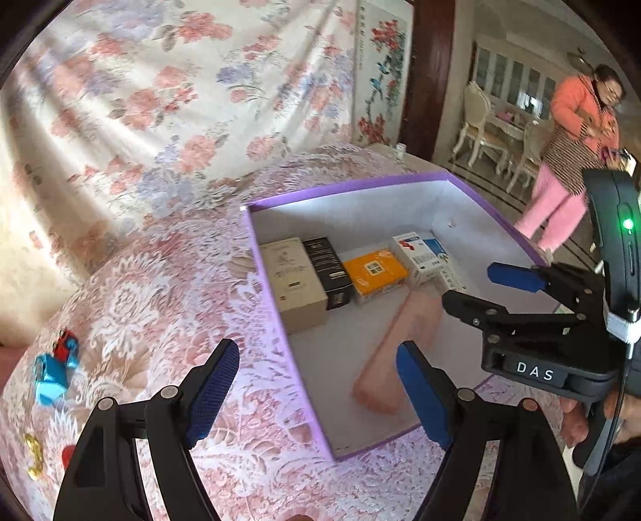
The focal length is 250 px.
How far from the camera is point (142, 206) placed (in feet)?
1.728

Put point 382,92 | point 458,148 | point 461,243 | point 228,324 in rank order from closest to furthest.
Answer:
point 228,324
point 461,243
point 382,92
point 458,148

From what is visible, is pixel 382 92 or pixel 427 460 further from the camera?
pixel 382 92

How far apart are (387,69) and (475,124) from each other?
193.0 cm

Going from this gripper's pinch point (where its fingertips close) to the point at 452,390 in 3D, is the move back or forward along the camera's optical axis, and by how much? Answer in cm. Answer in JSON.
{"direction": "back", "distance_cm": 5.8}

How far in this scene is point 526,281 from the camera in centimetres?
14.7

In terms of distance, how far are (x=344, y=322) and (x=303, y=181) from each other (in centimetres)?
33.7

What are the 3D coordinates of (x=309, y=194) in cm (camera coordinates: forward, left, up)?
(26.2, 0.8, 9.1)

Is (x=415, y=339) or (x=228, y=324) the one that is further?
(x=228, y=324)

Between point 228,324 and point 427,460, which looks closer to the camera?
point 427,460

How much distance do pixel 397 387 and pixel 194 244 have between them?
0.363 metres

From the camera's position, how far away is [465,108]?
2.033 meters

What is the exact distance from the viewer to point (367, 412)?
21.7 centimetres

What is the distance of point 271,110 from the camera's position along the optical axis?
2.150 ft

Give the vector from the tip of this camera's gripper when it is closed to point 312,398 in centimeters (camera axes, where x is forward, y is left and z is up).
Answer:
(9.7, 0.4, -8.6)

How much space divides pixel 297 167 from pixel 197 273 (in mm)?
352

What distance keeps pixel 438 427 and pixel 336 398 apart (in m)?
0.180

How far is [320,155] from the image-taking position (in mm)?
590

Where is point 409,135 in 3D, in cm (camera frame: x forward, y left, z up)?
(159.8, -72.1, 110.5)

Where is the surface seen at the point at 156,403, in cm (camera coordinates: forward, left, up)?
(6.1, 5.3, -4.2)

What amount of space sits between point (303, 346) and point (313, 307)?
0.163 feet

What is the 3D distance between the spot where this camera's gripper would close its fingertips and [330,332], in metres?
0.144

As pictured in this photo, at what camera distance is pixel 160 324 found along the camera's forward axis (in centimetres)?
28.1

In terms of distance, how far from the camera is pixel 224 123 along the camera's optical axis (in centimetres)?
57.2

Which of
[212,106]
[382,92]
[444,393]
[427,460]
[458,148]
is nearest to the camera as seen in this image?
[444,393]

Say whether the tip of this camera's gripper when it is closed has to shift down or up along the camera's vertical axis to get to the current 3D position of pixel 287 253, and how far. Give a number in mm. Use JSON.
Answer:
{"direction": "up", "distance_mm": 61}

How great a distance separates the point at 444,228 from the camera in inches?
14.02
